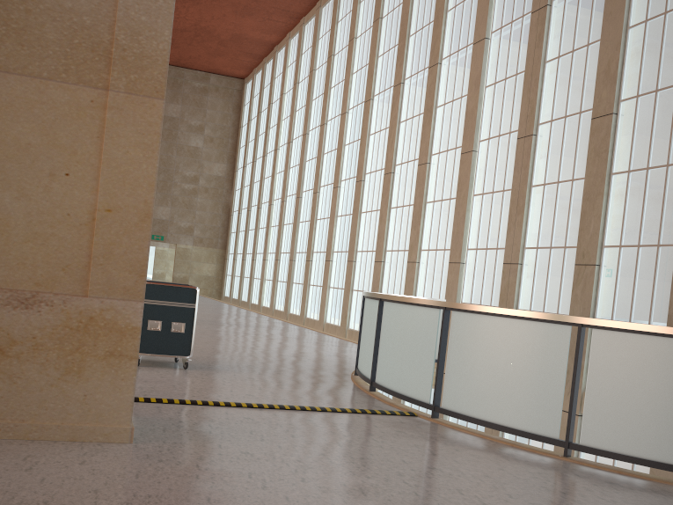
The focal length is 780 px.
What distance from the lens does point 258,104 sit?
57.3m

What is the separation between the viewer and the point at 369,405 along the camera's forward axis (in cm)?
1222

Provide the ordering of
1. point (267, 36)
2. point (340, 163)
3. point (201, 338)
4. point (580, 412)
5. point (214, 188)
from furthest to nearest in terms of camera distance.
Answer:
1. point (214, 188)
2. point (267, 36)
3. point (340, 163)
4. point (201, 338)
5. point (580, 412)

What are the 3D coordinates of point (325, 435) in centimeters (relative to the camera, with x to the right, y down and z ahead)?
(-14, 223, 939)

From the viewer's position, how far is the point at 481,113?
2447 centimetres

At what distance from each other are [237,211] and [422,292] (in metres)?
35.7

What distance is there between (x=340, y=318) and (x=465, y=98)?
12847 mm

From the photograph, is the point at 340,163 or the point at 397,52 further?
the point at 340,163

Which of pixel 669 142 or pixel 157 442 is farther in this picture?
pixel 669 142

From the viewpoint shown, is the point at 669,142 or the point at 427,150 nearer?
the point at 669,142

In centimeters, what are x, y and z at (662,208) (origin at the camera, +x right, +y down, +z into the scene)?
(680, -90, 1624)

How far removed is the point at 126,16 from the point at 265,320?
25.9 meters

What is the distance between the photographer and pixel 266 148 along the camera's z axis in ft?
173

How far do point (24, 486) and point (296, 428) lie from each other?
13.6 feet

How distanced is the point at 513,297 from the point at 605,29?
708 centimetres

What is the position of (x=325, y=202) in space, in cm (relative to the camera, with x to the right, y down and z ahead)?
(-57, -246, 3904)

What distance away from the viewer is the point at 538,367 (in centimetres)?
995

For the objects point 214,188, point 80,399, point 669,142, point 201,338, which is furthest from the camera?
point 214,188

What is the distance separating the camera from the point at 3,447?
7.18 meters

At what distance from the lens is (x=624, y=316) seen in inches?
668

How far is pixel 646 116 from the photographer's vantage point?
676 inches

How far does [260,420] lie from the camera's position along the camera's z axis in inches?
389

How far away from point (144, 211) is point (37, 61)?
1740 millimetres
